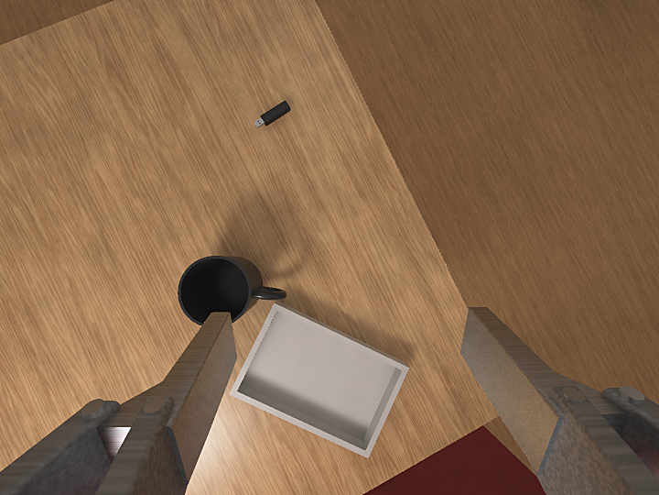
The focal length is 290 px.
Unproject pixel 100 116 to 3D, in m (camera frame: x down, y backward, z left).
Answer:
(-0.177, -0.396, 0.310)

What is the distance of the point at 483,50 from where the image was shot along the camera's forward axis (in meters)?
1.178

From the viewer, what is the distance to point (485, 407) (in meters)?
0.417

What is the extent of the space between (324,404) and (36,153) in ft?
1.676

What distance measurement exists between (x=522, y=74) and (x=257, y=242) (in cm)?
136.5

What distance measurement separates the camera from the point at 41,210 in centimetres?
38.6

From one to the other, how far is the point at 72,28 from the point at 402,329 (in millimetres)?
612

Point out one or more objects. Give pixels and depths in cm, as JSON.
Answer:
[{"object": "mug", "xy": [222, 288], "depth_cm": 39.5}, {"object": "plug", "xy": [273, 115], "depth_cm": 40.0}, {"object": "tray", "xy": [320, 379], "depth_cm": 40.0}]

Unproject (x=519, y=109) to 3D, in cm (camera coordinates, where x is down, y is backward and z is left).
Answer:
(-55.5, -117.8, -76.5)

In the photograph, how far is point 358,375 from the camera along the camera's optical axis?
0.404 m

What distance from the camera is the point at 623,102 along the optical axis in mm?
1212

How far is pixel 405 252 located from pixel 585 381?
1274 mm

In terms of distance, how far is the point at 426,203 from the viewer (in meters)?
1.136

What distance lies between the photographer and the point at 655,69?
122.8cm

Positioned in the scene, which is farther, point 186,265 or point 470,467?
point 470,467

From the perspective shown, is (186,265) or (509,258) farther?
(509,258)

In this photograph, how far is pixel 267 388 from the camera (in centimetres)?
39.4

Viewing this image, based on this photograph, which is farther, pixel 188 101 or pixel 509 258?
pixel 509 258
